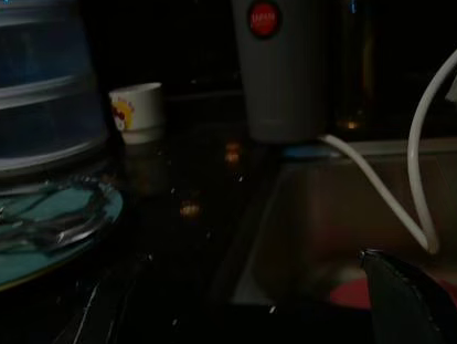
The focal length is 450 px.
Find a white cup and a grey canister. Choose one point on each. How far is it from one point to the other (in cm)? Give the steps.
White cup: at (137, 105), depth ≈ 68.0 cm
Grey canister: at (276, 2), depth ≈ 52.5 cm
Gap across the image ≈ 21.3 cm
Depth gap = 68.0 - 52.5 = 15.5 cm
Distance = √(gap across the image² + depth gap²) = √(21.3² + 15.5²) = 26.3 cm
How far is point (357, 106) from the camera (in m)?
0.619
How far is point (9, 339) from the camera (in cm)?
26.5
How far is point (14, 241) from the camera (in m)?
0.381
